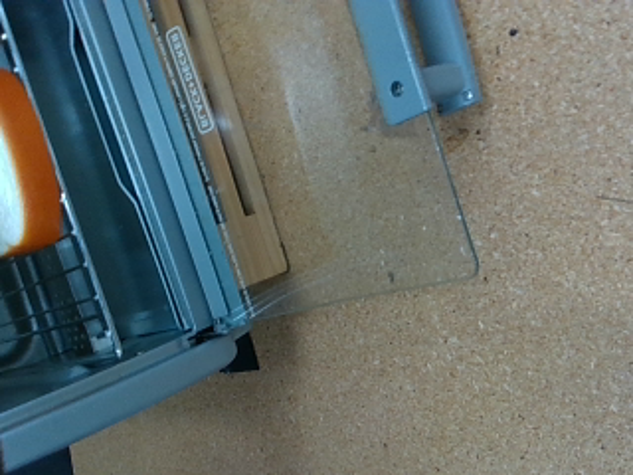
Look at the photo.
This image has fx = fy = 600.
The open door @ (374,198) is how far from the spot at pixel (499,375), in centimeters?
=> 12.1 centimeters.
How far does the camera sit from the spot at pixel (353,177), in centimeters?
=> 36.3 centimeters.
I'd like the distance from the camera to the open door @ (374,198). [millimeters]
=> 356 millimeters.
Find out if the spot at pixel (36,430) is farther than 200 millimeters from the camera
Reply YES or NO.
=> YES.
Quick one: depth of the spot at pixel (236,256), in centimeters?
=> 35.1 centimeters.
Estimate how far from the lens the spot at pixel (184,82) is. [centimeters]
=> 34.5 centimeters.
